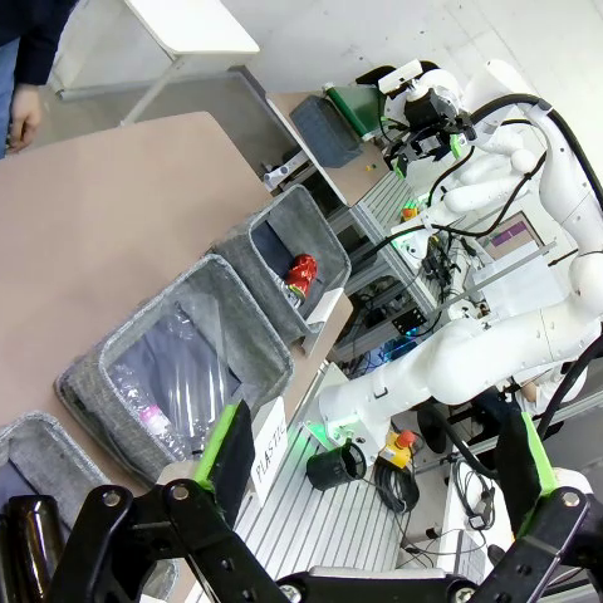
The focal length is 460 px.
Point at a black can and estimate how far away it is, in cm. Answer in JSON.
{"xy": [341, 465], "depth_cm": 89.3}
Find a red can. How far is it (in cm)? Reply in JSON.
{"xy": [299, 279], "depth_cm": 86.2}
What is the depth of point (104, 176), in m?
0.652
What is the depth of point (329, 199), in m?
2.170
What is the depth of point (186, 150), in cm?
85.7
